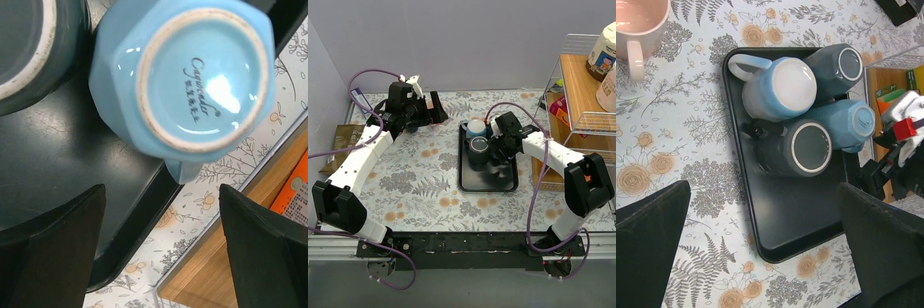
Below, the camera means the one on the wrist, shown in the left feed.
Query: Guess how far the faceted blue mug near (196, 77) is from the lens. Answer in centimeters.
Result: It's 8.2 centimeters away.
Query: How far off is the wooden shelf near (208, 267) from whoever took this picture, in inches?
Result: 10.3 inches or so.
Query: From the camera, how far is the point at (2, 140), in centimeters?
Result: Its depth is about 18.4 centimeters.
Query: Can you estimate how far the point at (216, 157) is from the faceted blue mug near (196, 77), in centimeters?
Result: I get 3.2 centimeters.
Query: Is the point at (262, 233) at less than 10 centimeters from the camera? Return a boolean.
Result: true
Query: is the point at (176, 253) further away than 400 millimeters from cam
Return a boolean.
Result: false
